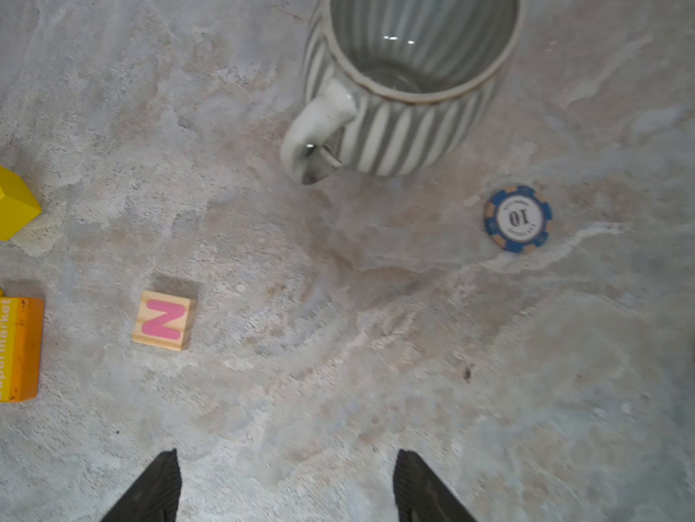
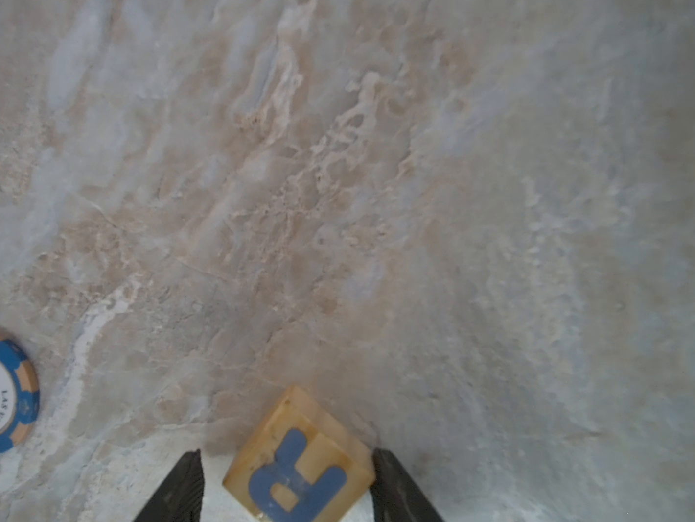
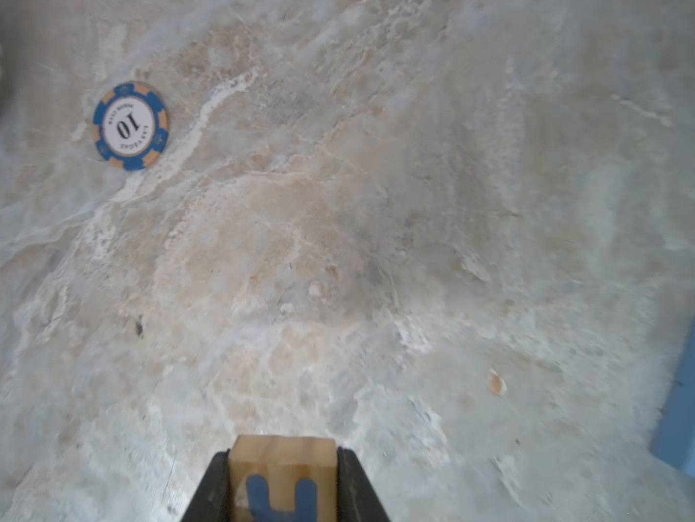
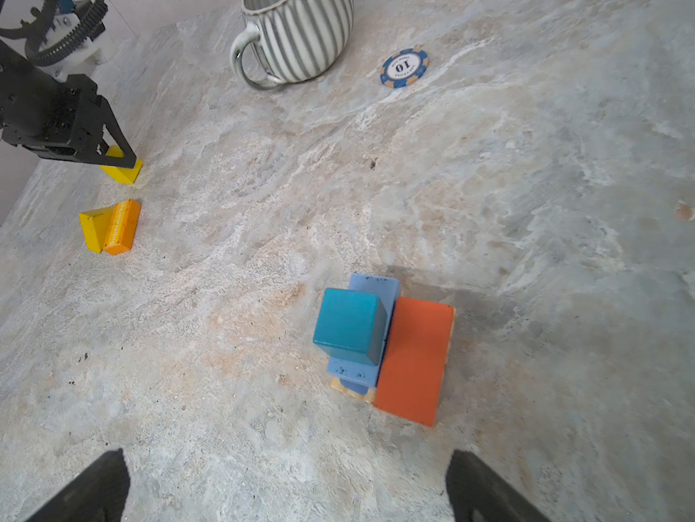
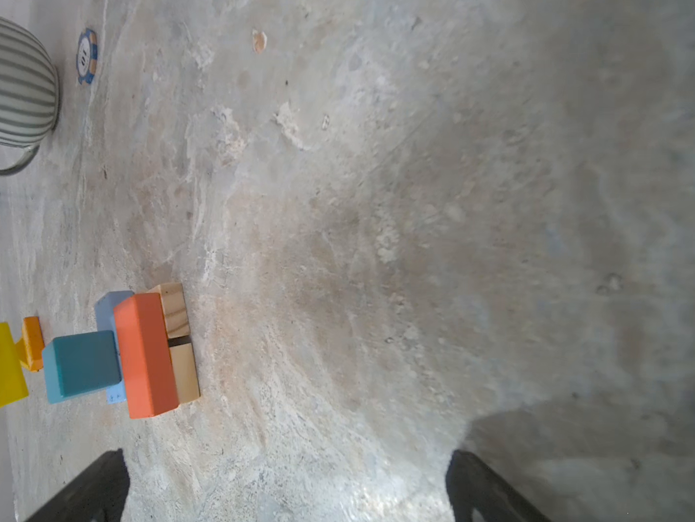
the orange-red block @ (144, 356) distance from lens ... 15.0cm
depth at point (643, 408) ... 8.6cm
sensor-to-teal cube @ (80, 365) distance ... 14.8cm
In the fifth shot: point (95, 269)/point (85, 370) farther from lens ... point (95, 269)
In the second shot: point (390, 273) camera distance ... 9.8cm
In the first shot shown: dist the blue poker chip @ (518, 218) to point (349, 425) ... 16.0cm
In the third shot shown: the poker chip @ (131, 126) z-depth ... 15.3cm
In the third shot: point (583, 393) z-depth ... 17.0cm
